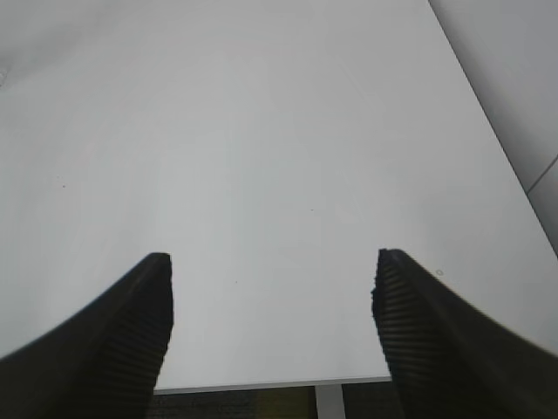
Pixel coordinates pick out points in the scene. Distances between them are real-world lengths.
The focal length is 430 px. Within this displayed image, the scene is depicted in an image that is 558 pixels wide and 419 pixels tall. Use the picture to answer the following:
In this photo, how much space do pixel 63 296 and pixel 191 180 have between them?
0.514 ft

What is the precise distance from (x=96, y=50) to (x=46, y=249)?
30.6cm

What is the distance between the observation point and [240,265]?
1.256 ft

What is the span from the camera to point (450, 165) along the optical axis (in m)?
0.438

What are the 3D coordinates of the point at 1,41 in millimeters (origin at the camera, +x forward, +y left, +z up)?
(605, 394, 214)

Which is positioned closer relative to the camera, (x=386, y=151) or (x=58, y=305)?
(x=58, y=305)

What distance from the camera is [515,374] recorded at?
0.065 m

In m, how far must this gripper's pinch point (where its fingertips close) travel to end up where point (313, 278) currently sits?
0.257

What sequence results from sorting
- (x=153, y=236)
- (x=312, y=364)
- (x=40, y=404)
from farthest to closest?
(x=153, y=236) > (x=312, y=364) > (x=40, y=404)

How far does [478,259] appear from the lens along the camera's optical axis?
0.374 m

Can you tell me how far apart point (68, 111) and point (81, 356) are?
50.8 centimetres

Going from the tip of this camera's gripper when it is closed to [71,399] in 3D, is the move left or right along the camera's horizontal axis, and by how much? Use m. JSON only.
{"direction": "left", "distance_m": 0.030}

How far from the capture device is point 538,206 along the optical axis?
17.63 inches

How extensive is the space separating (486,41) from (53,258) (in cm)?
53.1

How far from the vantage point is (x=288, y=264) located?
381 millimetres

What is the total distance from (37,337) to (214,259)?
15.5 cm

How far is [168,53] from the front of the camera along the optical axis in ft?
1.877

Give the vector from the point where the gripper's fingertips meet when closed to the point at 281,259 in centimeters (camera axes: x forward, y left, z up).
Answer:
(26.3, -0.1, -3.4)

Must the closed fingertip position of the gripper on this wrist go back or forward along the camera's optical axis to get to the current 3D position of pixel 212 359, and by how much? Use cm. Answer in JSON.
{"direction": "forward", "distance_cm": 21.6}

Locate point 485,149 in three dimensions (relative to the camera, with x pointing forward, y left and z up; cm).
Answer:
(44.7, -21.2, 4.5)

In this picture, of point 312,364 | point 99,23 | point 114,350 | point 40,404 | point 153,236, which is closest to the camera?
point 40,404

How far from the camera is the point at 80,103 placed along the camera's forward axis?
1.705ft

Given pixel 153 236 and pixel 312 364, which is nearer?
pixel 312 364

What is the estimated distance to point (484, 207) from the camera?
40.6cm

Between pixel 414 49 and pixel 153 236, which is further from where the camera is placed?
pixel 414 49

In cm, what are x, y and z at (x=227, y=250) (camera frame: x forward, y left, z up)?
(39.3, 5.0, -5.3)

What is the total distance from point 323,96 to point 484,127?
18.1 centimetres
